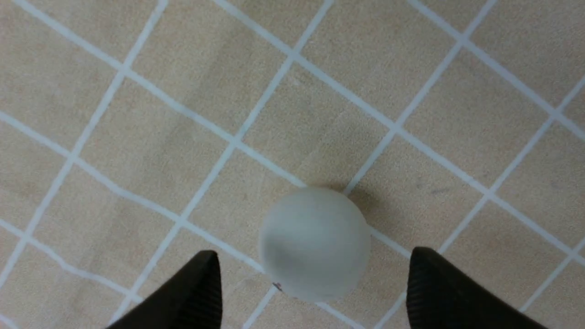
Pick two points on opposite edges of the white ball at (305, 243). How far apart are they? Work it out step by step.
Real span ~ 4.5 cm
Endpoints: (260, 237), (369, 252)
Apparent span = sqrt((369 - 260)**2 + (252 - 237)**2) = 110 px
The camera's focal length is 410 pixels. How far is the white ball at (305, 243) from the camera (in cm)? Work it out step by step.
Depth = focal length * real span / apparent span = 410 * 4.5 / 110 = 16.8 cm
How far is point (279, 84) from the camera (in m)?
0.15
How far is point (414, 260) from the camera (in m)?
0.11
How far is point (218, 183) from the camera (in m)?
0.16
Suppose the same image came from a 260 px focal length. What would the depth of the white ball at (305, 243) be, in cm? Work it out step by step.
Depth = focal length * real span / apparent span = 260 * 4.5 / 110 = 10.6 cm
